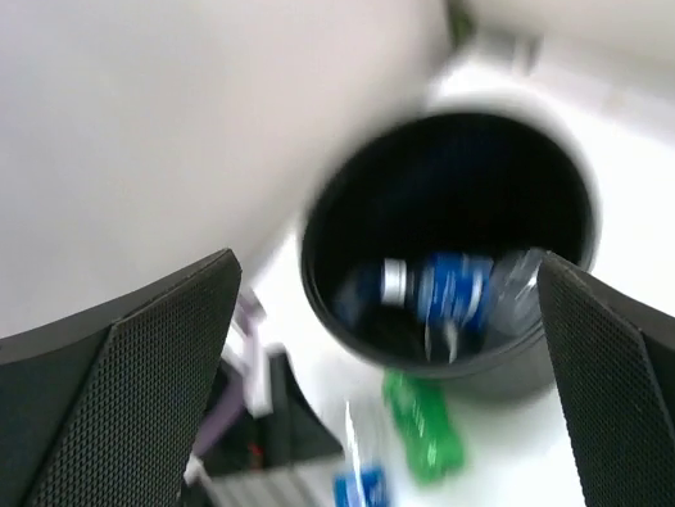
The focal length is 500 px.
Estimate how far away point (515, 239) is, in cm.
54.0
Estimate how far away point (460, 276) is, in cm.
50.4
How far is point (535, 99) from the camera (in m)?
0.759
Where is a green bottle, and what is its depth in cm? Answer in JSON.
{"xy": [434, 448], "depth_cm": 50.6}
